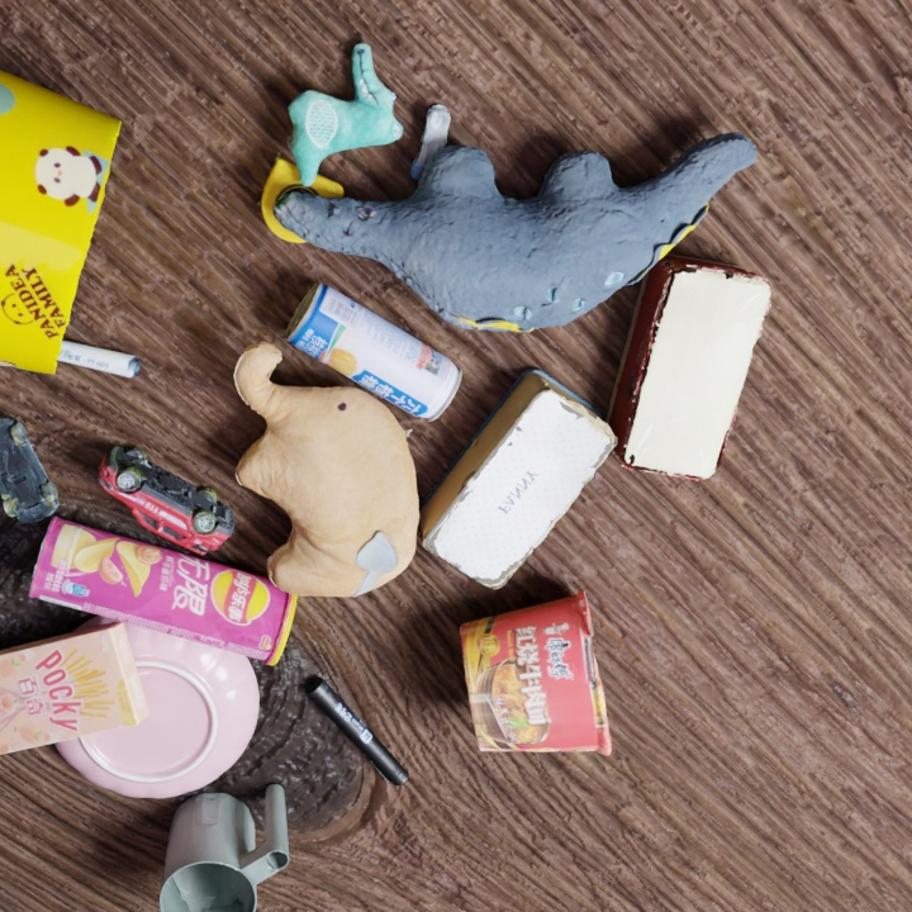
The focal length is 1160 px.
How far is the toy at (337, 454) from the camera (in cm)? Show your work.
Edges: (278, 348), (279, 588)
True size ≈ 19.1 cm
Size in pixels = sqrt((279 - 278)^2 + (588 - 348)^2) = 240 px
Depth = focal length * true size / size in pixels = 1160 * 19.1 / 240 = 92.3 cm
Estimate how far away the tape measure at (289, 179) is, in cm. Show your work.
Edges: (274, 162), (344, 196)
True size ≈ 5.9 cm
Size in pixels = sqrt((344 - 274)^2 + (196 - 162)^2) = 78 px
Depth = focal length * true size / size in pixels = 1160 * 5.9 / 78 = 87.7 cm
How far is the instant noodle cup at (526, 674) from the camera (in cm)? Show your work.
Edges: (581, 591), (609, 755)
True size ≈ 14.0 cm
Size in pixels = sqrt((609 - 581)^2 + (755 - 591)^2) = 166 px
Depth = focal length * true size / size in pixels = 1160 * 14.0 / 166 = 97.8 cm
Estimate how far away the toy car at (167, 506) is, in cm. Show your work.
Edges: (100, 463), (231, 536)
True size ≈ 12.1 cm
Size in pixels = sqrt((231 - 100)^2 + (536 - 463)^2) = 150 px
Depth = focal length * true size / size in pixels = 1160 * 12.1 / 150 = 93.6 cm
